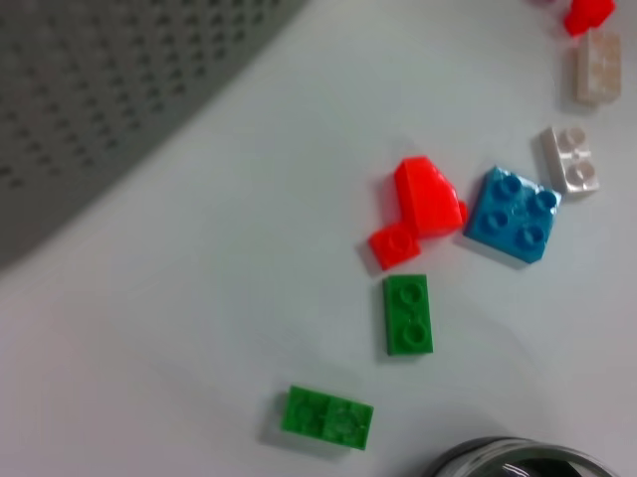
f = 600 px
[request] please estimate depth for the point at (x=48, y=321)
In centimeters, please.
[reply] 22.7
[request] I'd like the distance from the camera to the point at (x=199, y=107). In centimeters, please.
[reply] 24.7
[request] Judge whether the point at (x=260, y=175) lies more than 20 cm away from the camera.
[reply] yes
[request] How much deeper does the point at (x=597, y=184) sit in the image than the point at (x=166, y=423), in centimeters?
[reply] 3.5
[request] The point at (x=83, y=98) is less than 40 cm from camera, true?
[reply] yes
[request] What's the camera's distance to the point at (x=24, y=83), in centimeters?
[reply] 14.9
